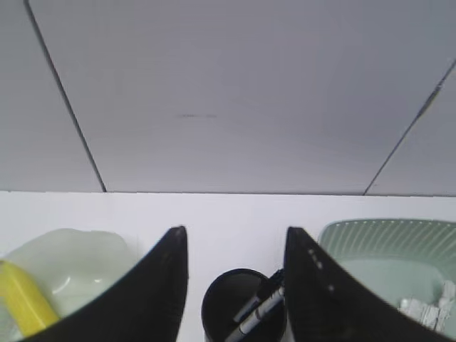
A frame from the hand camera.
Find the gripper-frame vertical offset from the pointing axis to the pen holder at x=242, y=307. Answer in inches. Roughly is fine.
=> It's 8 inches down in the gripper's frame.
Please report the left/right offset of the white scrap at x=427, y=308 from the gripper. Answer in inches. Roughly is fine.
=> Close to 9 inches to the right.
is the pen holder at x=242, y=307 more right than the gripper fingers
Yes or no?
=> Yes.
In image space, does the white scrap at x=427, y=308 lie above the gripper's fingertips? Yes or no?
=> No.
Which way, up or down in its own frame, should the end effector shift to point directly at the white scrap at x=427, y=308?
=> It's down in the gripper's frame.
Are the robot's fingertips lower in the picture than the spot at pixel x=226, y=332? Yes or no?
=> No.
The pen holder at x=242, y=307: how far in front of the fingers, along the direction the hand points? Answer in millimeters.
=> 188 millimeters forward.
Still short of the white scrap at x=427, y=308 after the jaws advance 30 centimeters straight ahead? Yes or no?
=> No.
